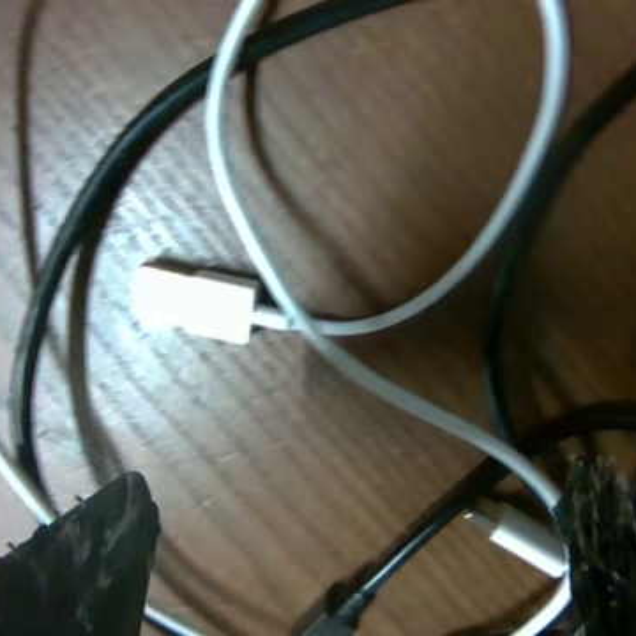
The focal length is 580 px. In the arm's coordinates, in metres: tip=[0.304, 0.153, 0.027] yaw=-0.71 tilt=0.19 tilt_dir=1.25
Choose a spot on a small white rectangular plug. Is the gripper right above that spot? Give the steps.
Small white rectangular plug: pixel (193, 302)
Where the gripper would land: (355, 423)
Offset right in the picture ≈ -0.035 m
Offset up in the picture ≈ 0.029 m
Picture right, in the arm's axes = (cos(yaw), sin(yaw)) = (cos(-0.71), sin(-0.71)) = (0.758, -0.652)
Picture up, in the arm's axes = (-sin(yaw), cos(yaw)) = (0.652, 0.758)
Move = offset right * picture right + offset up * picture up = -0.035 * (0.758, -0.652) + 0.029 * (0.652, 0.758) = (-0.008, 0.045) m
Goal = tip + move = (0.304, 0.153) + (-0.008, 0.045) = (0.296, 0.198) m
Distance to move = sqrt((-0.008)^2 + 0.045^2) = 0.046 m
Lined up (within 0.02 m)? 0.046 >= 0.02, so no
